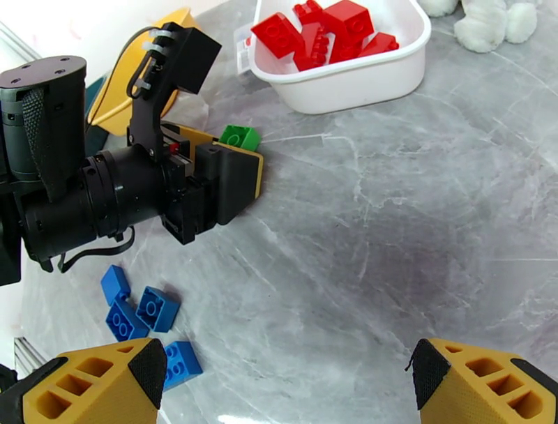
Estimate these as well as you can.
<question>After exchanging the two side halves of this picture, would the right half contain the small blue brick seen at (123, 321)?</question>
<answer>yes</answer>
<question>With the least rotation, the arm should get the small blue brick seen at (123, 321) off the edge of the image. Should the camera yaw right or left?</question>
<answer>right</answer>
